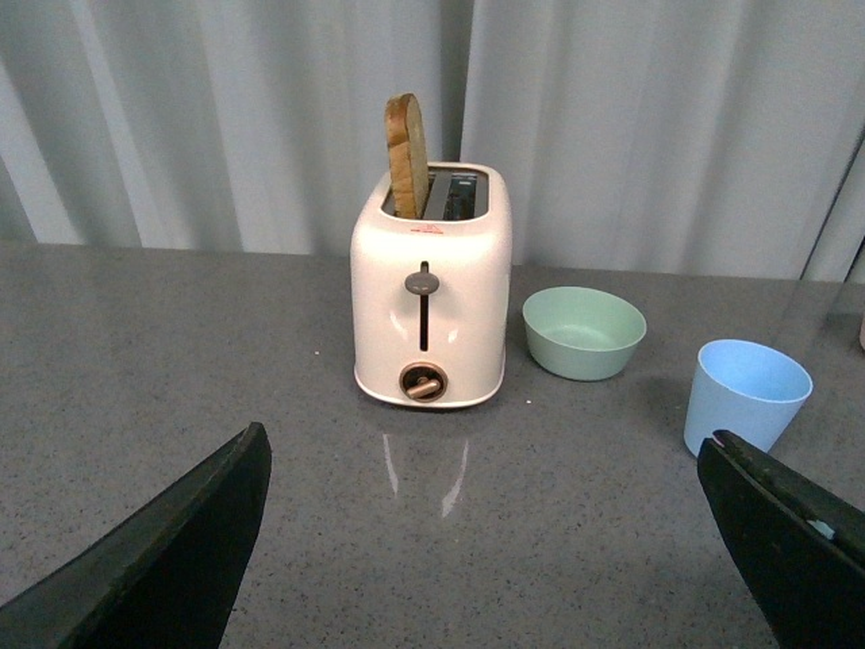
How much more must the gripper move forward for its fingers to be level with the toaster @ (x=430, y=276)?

10.4 inches

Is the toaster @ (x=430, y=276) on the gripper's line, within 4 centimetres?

no

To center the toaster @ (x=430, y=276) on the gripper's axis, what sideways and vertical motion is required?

left 0.4 inches, down 3.3 inches

